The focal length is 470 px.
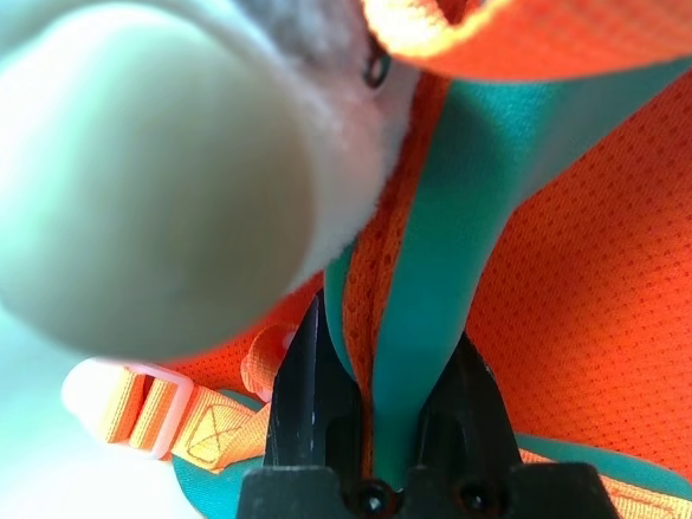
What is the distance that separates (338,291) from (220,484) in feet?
0.288

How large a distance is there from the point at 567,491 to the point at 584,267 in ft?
0.205

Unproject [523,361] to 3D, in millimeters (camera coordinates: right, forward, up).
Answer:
(45, 119, -26)

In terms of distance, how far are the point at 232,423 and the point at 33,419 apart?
152 millimetres

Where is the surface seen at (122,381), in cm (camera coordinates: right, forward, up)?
(-6.4, 13.0, -3.5)

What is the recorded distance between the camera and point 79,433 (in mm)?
217

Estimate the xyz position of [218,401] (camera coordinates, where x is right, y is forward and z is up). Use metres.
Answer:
(-0.038, 0.138, -0.043)

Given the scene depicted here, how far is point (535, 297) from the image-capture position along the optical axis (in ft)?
0.378

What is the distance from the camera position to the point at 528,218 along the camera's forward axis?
111 mm

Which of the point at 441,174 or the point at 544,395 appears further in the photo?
the point at 544,395

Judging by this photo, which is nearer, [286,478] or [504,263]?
[286,478]

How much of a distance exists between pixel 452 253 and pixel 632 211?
0.062 m

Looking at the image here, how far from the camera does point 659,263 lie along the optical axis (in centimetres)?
10.5

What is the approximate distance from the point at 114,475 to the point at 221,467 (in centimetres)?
10.2

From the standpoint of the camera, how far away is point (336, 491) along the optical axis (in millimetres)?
63

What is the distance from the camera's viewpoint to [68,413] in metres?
0.224

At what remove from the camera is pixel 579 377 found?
11.6 centimetres

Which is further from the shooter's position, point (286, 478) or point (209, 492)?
point (209, 492)

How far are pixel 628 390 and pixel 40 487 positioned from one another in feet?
0.764

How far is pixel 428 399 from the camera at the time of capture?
0.270 feet

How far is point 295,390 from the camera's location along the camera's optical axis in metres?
0.084
